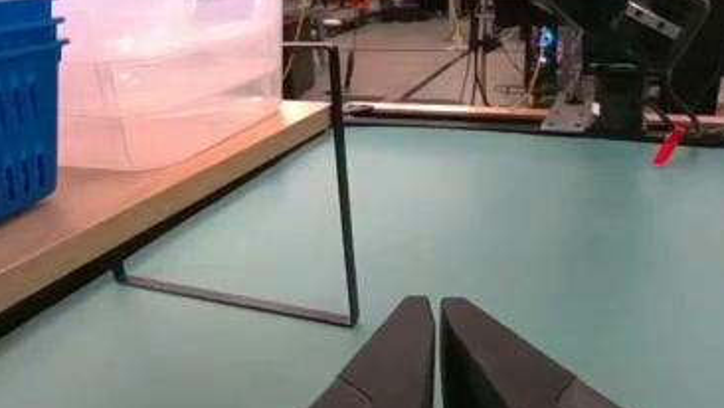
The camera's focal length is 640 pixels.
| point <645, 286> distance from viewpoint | 42 centimeters |
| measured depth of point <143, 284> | 51 centimeters |
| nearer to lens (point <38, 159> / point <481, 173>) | point <38, 159> |
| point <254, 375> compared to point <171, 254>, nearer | point <254, 375> |
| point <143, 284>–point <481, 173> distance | 34 centimeters |
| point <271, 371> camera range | 38 centimeters |
